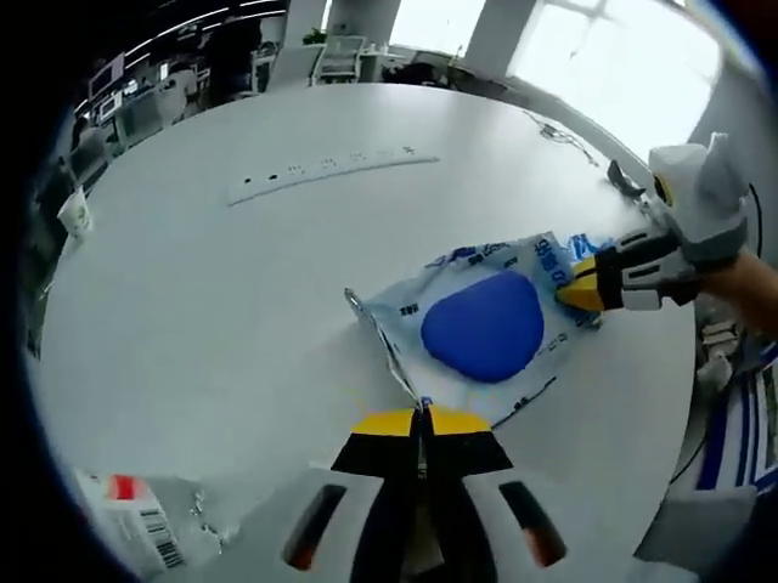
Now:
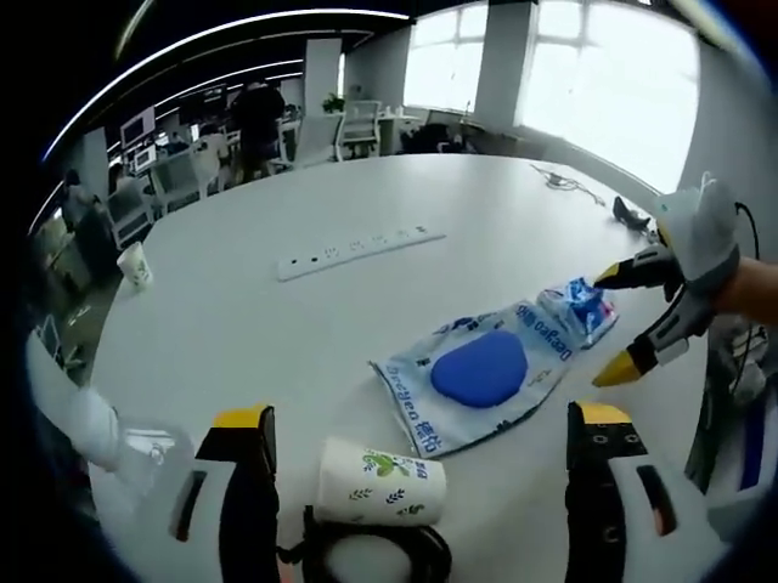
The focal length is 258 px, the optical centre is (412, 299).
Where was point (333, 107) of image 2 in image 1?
[314, 41]
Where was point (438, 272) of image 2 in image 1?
[427, 199]
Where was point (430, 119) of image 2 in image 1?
[417, 59]
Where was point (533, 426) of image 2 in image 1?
[546, 402]
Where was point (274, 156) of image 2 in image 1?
[244, 89]
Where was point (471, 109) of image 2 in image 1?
[461, 54]
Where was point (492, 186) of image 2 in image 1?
[485, 123]
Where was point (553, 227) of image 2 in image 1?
[551, 174]
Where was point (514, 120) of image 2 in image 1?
[507, 71]
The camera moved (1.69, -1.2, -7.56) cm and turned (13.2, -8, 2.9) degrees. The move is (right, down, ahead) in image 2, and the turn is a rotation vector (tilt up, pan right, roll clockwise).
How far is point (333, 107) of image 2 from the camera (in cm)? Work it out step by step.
In image 1: (314, 41)
Lens distortion: too large to triangulate
Estimated depth ≈ 247.0 cm
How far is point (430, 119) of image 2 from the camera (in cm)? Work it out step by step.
In image 1: (417, 59)
Lens distortion: too large to triangulate
Estimated depth ≈ 233.0 cm
